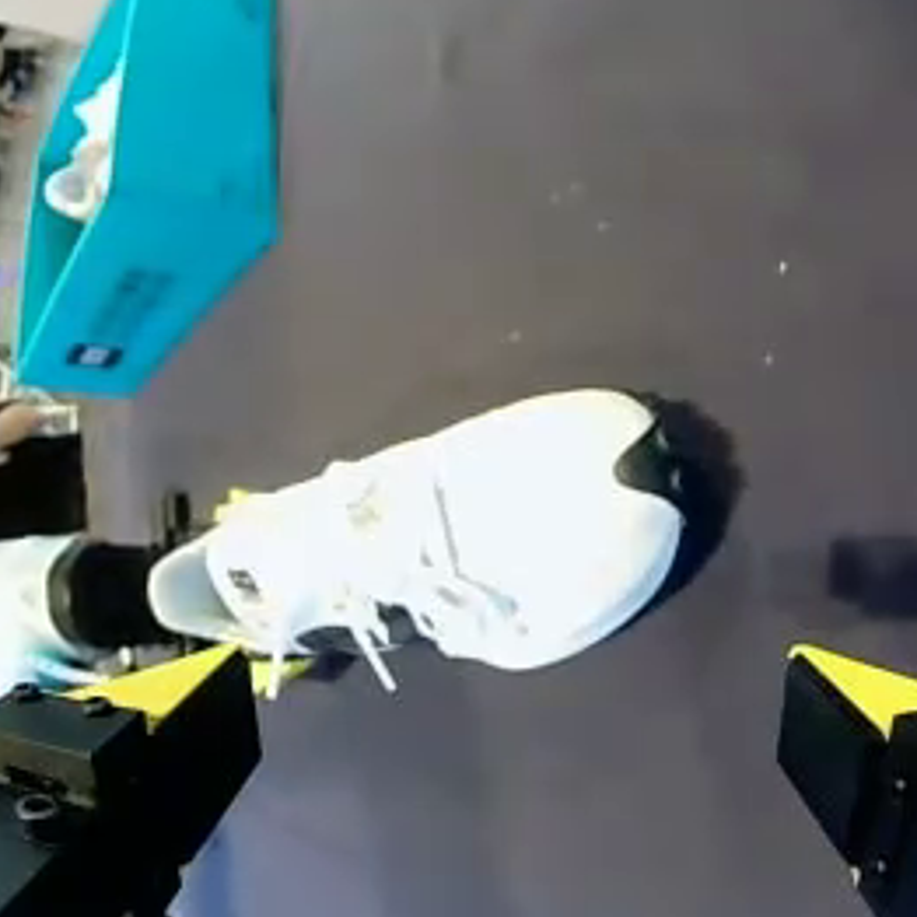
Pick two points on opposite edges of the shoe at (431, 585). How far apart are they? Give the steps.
Actual size ≈ 9.1 cm
Edge pixels: (386, 448), (457, 661)
Size in the image = √((457 − 386)² + (661 − 448)²) = 225 px
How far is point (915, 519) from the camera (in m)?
0.220
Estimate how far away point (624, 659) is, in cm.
29.4
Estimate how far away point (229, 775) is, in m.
0.095
